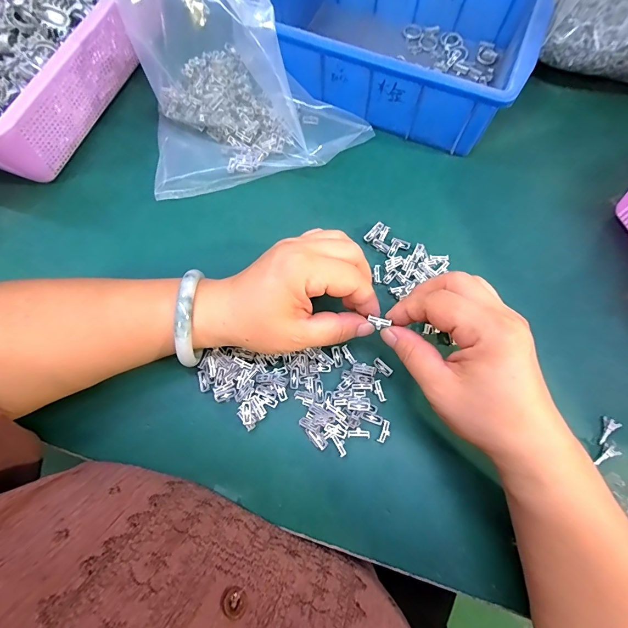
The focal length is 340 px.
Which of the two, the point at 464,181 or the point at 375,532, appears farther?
the point at 464,181

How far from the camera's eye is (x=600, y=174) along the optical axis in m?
0.325

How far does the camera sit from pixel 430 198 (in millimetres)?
323

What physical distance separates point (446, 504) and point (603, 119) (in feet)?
1.350

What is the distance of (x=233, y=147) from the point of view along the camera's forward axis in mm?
330

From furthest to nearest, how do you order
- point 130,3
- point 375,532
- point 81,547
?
point 130,3, point 375,532, point 81,547

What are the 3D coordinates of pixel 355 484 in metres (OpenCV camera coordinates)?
(0.030, 0.123, 0.243)

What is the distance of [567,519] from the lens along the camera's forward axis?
16.7cm

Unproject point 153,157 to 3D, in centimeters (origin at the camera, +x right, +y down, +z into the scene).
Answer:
(-15.2, -14.9, 32.0)

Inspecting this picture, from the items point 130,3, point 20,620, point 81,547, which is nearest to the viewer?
point 20,620

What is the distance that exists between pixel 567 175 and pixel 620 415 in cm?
22.5

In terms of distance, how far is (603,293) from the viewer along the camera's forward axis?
28.7 cm

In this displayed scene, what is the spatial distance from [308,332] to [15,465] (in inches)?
8.51

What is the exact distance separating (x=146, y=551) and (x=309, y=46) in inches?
15.16

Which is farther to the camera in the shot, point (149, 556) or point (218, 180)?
point (218, 180)

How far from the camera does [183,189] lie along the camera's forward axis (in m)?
0.315

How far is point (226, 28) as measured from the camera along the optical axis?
334 millimetres

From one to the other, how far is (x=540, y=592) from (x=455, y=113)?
13.78 inches

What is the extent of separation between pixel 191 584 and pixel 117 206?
30.1 centimetres

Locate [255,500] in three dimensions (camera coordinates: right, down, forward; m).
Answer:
(-0.041, 0.132, 0.238)

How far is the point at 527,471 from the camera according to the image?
17.5 centimetres

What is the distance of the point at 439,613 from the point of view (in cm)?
40.4
